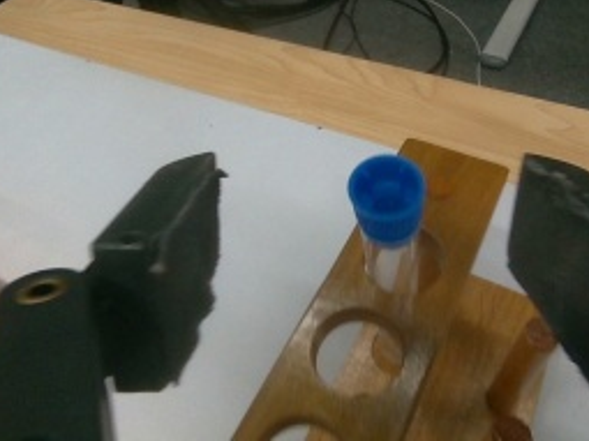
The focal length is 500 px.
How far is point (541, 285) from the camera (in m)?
0.090
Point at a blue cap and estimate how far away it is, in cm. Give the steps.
Position in the image: (386, 185)
Opposite edges: (386, 155), (386, 243)
Span in pixels = 243 - 155 = 88 px
Real span: about 1.9 cm
Distance from the camera = focal length * real span / span in pixels = 500 * 1.9 / 88 = 10.8 cm
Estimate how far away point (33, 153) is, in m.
0.315
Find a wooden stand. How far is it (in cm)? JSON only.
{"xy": [416, 400], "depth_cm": 11.8}
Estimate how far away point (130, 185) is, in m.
0.288
